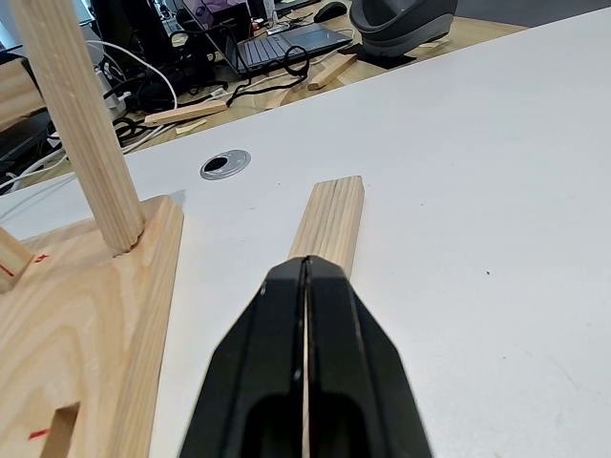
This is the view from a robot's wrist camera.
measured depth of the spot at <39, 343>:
15.8 cm
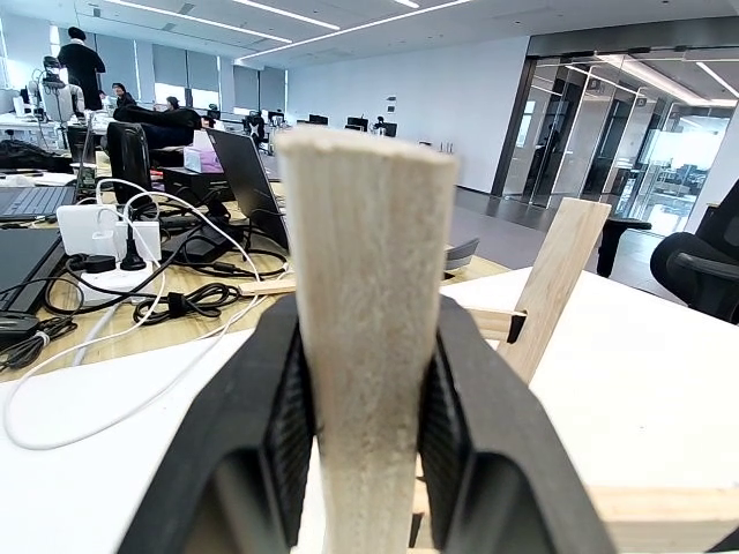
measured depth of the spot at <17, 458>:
26.9 cm
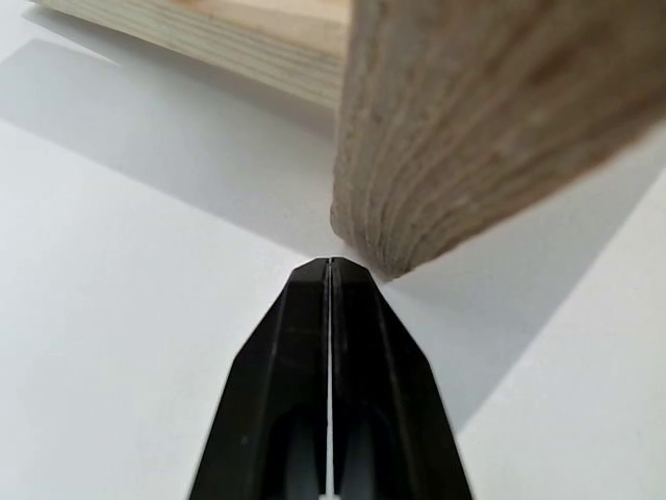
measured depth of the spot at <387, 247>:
8.5 cm
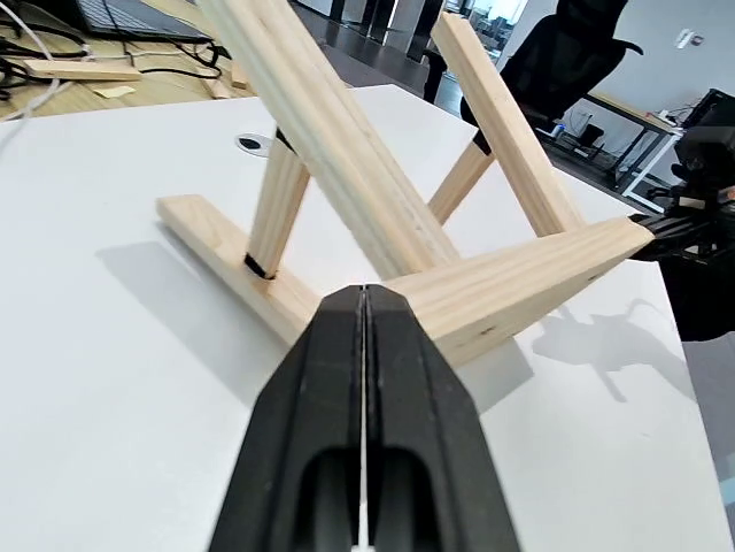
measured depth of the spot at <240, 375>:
22.7 cm
